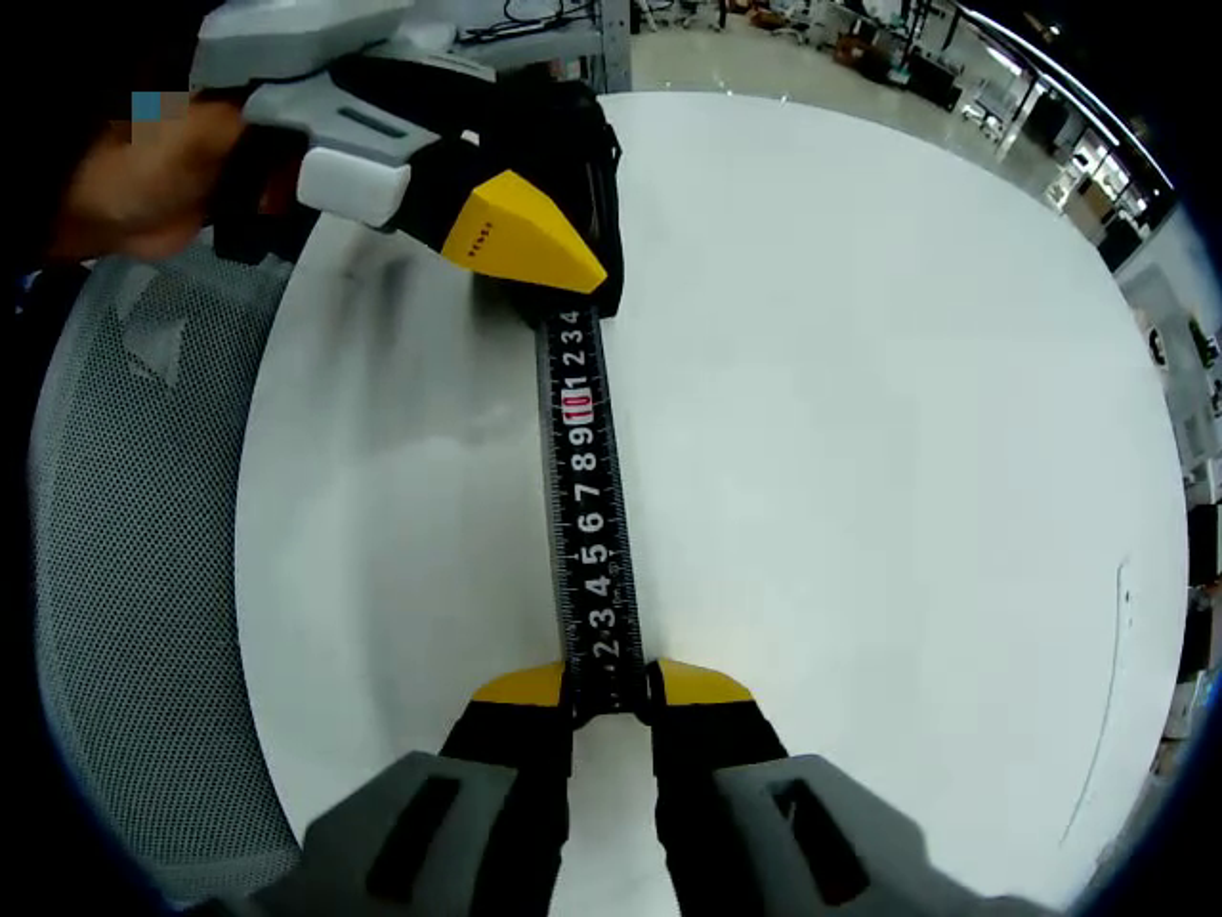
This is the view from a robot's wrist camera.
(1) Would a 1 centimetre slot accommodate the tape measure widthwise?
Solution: no
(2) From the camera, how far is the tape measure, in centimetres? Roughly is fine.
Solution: It's 12 centimetres away.
